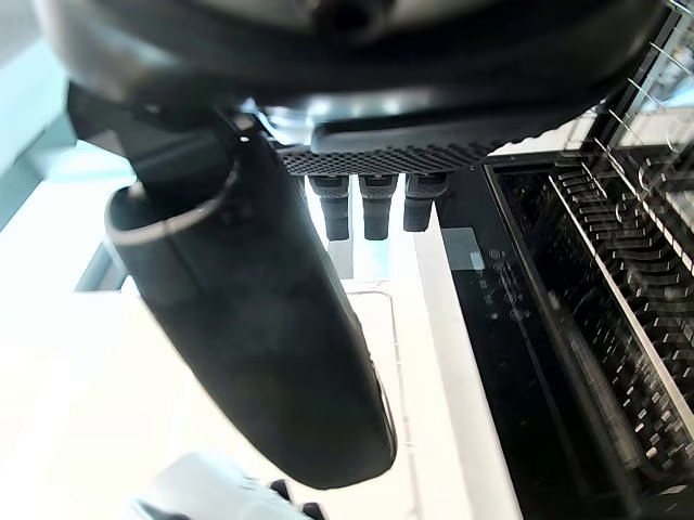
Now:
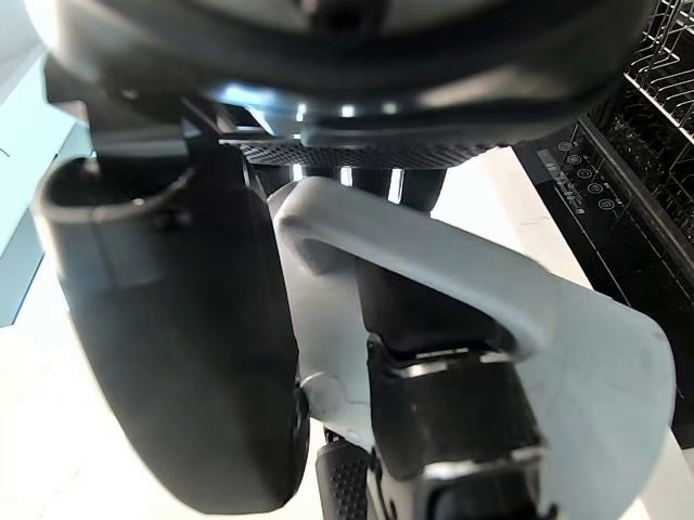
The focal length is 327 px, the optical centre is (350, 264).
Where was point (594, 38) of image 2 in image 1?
on the gripper
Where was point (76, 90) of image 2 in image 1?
on the gripper
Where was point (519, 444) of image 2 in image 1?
out of view
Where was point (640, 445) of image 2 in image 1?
out of view
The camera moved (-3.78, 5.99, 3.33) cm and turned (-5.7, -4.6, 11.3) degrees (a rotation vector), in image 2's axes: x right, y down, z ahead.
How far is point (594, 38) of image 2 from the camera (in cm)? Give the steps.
Same point in image 1: it moves with the camera, so can't triangulate
Estimated depth ≈ 4.4 cm
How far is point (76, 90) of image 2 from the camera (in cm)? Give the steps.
Same point in image 1: it moves with the camera, so can't triangulate
Estimated depth ≈ 4.7 cm
